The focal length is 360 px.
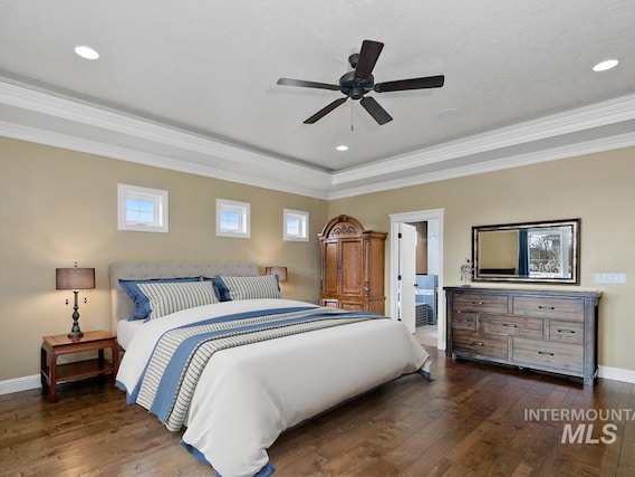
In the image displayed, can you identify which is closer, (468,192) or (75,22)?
(75,22)

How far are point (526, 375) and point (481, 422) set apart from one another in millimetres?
1641

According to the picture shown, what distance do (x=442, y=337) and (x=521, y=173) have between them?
255 centimetres

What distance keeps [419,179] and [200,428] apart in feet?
15.6

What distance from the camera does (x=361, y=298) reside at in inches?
230

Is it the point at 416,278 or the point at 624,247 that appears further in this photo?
the point at 416,278

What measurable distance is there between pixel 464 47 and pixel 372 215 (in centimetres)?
386

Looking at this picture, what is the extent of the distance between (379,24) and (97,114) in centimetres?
287

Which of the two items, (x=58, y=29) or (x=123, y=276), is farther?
(x=123, y=276)

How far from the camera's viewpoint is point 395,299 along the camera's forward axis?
20.2 ft

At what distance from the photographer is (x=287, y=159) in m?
5.54

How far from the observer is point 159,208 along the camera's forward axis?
4636mm

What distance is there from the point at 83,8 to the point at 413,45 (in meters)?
2.24

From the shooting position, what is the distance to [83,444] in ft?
8.18

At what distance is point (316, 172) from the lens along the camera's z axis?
603 centimetres

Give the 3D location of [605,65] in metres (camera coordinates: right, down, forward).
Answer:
(2.31, -1.39, 2.96)

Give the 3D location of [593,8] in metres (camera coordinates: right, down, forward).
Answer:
(1.73, -1.44, 2.31)

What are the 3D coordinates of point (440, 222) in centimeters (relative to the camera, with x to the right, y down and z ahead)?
(186, -24, 553)

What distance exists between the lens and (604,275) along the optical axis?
4171 millimetres

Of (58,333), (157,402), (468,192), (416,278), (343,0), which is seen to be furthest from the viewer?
(416,278)

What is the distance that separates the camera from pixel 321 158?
549 cm

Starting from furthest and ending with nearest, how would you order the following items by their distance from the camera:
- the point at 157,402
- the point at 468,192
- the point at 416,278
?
the point at 416,278 → the point at 468,192 → the point at 157,402

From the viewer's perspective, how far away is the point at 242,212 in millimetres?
5647
